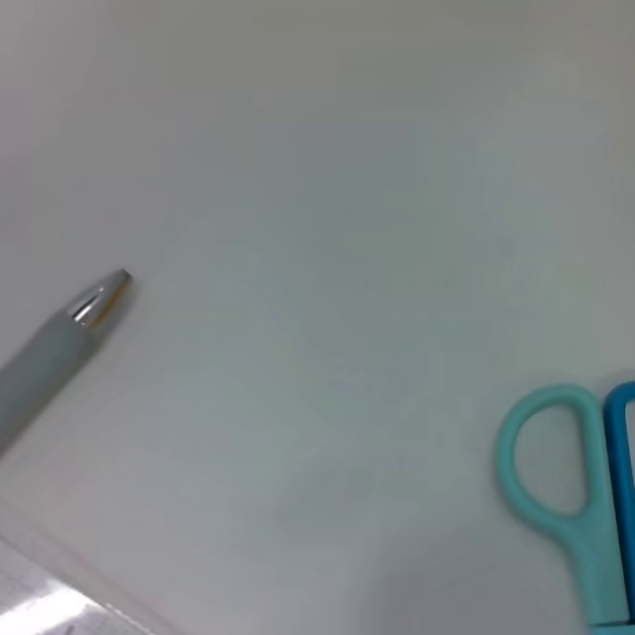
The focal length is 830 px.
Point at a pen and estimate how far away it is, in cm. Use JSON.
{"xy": [66, 340], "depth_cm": 19.2}
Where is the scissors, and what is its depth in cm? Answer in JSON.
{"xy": [613, 542], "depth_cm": 18.9}
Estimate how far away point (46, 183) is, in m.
0.21
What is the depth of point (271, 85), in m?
0.22
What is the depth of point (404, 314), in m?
0.21
